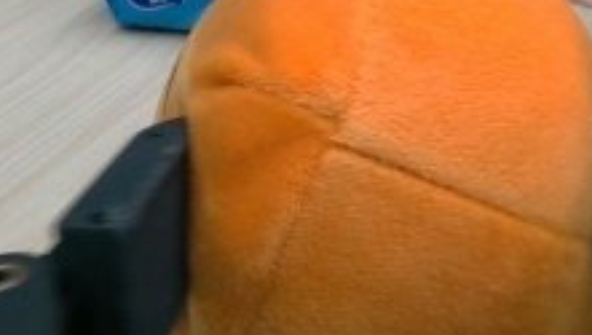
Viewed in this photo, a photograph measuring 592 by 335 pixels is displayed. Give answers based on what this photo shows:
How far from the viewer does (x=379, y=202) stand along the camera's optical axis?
2.99 inches

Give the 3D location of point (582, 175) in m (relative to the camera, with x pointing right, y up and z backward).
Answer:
(0.041, -0.001, -0.081)

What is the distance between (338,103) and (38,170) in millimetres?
207

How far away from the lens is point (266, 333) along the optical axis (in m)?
0.080

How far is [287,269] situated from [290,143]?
1.7 centimetres

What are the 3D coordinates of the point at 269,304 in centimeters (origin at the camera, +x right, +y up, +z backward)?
(-0.3, -1.8, -7.9)

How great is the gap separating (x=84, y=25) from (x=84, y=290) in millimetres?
302

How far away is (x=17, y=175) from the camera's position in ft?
0.815

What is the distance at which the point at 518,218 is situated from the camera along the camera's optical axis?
7.6 cm

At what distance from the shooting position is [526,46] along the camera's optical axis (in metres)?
0.081

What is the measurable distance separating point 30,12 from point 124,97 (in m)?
0.121

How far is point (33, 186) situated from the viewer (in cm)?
24.3

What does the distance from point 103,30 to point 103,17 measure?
17 millimetres

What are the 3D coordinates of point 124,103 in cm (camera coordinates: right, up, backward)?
(-8.1, 3.1, -28.1)

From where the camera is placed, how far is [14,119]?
0.277 meters

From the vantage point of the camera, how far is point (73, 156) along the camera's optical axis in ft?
0.835

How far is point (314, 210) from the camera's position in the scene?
77mm

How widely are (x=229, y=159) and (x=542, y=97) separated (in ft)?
0.149
